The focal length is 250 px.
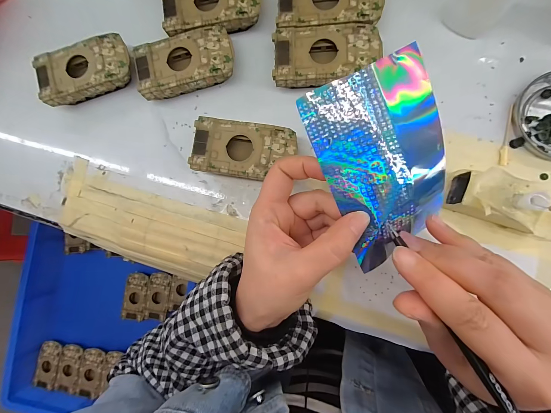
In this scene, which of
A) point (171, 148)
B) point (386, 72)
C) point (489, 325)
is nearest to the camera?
point (489, 325)

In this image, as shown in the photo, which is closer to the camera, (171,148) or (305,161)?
(305,161)

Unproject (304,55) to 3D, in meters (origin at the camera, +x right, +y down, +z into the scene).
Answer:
(0.027, -0.138, 0.231)

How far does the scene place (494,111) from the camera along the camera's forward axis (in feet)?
0.766

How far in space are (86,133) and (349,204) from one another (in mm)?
297

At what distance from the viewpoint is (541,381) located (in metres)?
0.113

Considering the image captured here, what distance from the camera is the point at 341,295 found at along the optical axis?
9.23 inches

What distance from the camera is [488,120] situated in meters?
0.234

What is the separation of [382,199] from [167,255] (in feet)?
0.672

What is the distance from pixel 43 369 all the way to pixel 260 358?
672 millimetres

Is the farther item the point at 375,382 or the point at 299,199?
the point at 375,382

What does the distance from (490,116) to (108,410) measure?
416 millimetres

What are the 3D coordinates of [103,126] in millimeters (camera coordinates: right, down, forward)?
(-188, -88, 277)

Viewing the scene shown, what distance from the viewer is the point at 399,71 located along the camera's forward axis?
14.7cm

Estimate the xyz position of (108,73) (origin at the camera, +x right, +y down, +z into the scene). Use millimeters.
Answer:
(-166, -132, 251)

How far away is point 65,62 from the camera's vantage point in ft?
0.844

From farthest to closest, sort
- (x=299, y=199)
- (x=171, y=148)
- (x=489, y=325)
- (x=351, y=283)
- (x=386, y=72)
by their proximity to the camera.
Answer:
(x=171, y=148), (x=351, y=283), (x=299, y=199), (x=386, y=72), (x=489, y=325)

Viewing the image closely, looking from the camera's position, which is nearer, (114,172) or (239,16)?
(239,16)

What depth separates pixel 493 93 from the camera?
0.235 m

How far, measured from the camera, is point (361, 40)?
0.228 meters

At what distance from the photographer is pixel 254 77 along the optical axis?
0.851 ft

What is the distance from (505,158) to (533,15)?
5.43 inches

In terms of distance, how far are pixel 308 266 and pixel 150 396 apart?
219mm
